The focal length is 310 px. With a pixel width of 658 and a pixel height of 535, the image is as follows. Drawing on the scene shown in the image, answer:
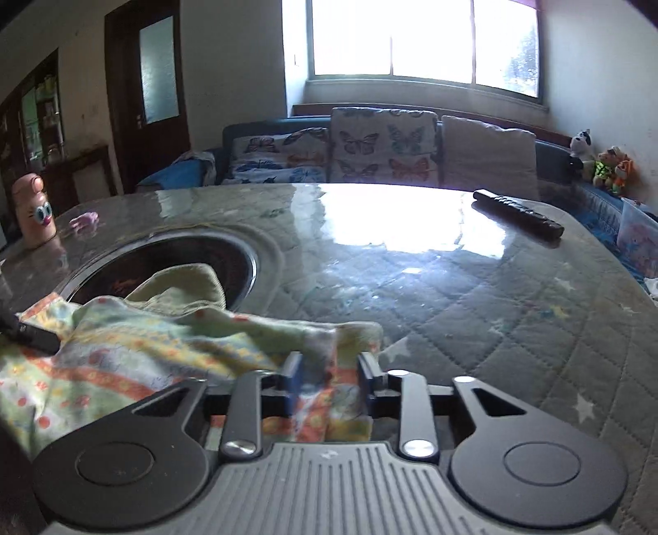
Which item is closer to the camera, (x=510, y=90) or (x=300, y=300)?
(x=300, y=300)

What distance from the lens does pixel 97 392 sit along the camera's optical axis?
0.454 feet

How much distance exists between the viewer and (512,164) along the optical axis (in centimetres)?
140.8

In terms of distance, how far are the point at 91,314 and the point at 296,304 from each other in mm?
179

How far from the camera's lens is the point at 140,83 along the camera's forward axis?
1.90 m

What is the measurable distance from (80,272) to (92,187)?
2882 millimetres

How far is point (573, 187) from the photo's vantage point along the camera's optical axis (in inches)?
53.92

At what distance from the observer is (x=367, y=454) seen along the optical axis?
54 millimetres

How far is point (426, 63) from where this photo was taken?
1976 mm

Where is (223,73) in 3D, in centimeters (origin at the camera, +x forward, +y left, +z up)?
(162.3, 71.9, 144.5)

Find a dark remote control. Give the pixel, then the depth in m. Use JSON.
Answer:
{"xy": [518, 214], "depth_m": 0.384}

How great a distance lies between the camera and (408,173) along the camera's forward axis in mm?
1548

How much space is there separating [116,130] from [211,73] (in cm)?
109.4

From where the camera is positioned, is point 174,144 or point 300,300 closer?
point 300,300

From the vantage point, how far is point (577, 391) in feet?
0.49

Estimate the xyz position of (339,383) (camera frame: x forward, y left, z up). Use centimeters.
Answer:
(15.2, -0.5, -5.1)

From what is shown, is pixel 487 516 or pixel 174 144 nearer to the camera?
pixel 487 516

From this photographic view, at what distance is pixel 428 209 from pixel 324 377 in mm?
339
